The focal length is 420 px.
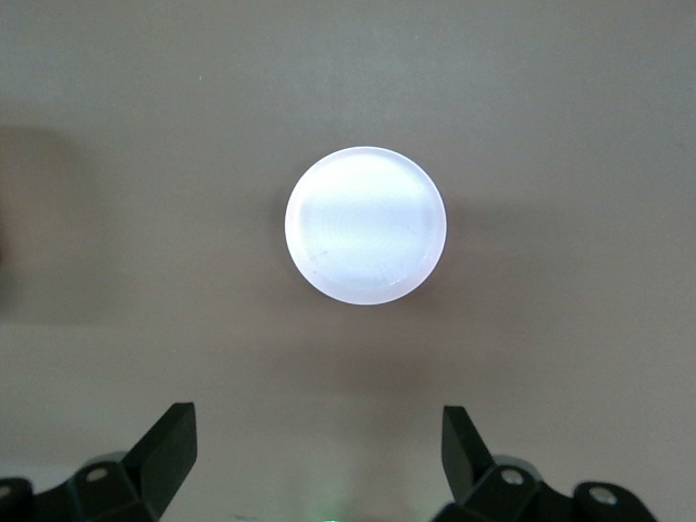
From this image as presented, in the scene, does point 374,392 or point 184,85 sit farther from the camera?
point 374,392

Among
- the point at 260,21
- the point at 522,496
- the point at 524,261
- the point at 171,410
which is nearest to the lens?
the point at 522,496

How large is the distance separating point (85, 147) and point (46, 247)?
0.147 m

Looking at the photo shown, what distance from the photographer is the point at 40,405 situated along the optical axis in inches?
24.10

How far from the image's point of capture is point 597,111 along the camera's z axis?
0.442 metres

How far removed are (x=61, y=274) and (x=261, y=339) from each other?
0.277 metres

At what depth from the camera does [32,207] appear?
52.4 cm

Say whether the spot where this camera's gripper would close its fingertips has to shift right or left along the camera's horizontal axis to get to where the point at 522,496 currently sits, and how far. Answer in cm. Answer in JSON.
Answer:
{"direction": "right", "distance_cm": 5.1}

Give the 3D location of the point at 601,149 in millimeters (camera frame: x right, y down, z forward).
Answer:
(272, -123, 452)

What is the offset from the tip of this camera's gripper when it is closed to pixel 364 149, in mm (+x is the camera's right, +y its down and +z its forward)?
(26, -183, 294)

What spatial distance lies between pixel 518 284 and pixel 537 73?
0.234 m

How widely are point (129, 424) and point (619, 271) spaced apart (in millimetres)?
687

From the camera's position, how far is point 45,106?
1.595 ft

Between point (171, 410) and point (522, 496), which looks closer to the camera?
point (522, 496)

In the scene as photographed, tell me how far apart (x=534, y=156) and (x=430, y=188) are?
0.393 ft

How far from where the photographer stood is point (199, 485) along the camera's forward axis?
632 millimetres

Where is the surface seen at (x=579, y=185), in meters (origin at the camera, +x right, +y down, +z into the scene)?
(0.254, -0.086, 0.465)

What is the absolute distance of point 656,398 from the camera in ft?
1.739

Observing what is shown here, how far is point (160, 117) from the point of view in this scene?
0.480m

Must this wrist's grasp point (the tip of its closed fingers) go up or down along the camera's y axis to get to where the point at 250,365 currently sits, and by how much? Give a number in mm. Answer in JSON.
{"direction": "down", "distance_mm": 79}

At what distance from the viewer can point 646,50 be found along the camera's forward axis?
1.387ft

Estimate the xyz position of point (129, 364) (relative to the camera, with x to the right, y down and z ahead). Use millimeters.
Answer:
(-306, 142, 580)

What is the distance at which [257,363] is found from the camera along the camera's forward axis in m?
0.563

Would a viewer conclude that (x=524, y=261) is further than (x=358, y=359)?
No

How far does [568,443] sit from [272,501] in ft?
1.416

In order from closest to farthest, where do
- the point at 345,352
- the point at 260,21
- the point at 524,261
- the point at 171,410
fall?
the point at 171,410, the point at 260,21, the point at 524,261, the point at 345,352

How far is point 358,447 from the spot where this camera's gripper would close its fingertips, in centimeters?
46.9
